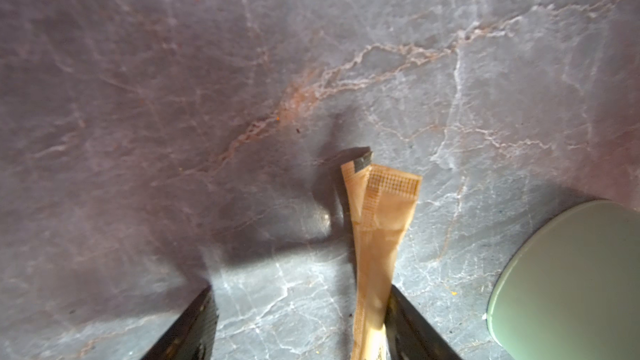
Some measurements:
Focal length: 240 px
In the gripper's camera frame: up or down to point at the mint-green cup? down
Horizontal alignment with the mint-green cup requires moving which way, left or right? right
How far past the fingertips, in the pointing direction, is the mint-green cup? 5 millimeters
